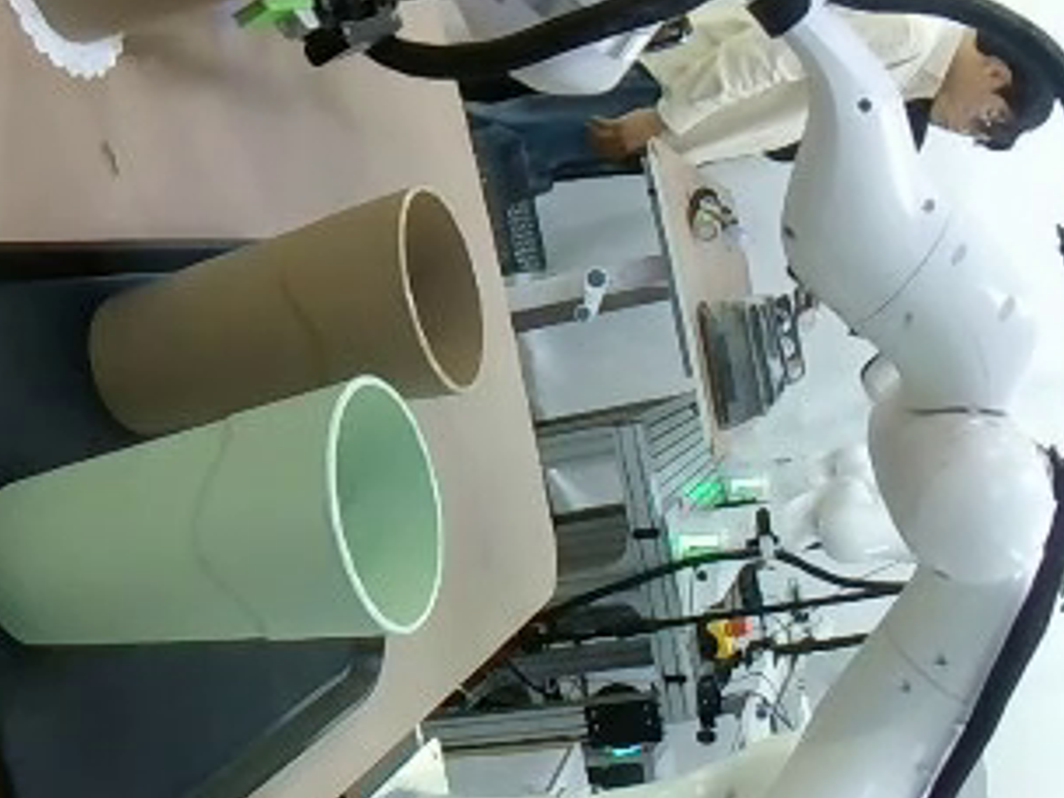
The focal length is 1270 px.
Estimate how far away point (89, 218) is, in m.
0.55
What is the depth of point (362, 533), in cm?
45.0
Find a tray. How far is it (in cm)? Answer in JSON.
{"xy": [124, 747], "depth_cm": 52.1}
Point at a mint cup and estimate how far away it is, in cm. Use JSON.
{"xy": [285, 519], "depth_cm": 39.1}
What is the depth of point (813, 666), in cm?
229.4
